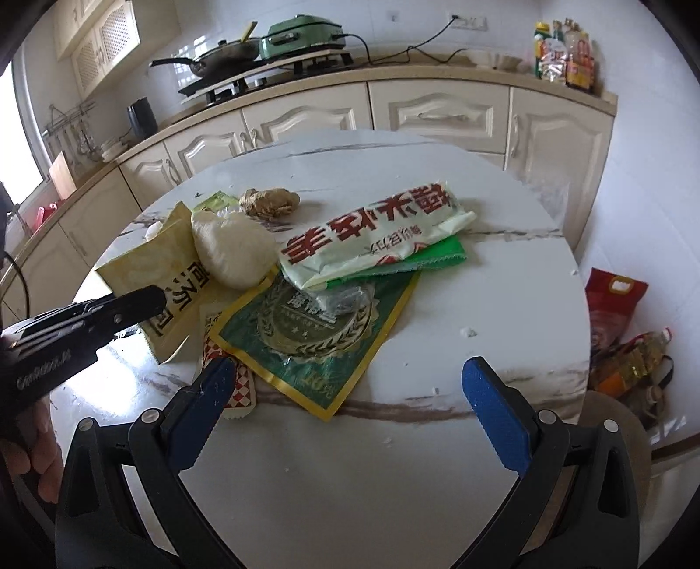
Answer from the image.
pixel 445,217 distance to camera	18.3 centimeters
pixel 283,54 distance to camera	63.0 centimeters
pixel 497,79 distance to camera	49.1 centimeters
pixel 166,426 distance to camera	6.0 centimeters
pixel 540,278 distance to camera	14.3 centimeters
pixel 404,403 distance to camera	11.2 centimeters
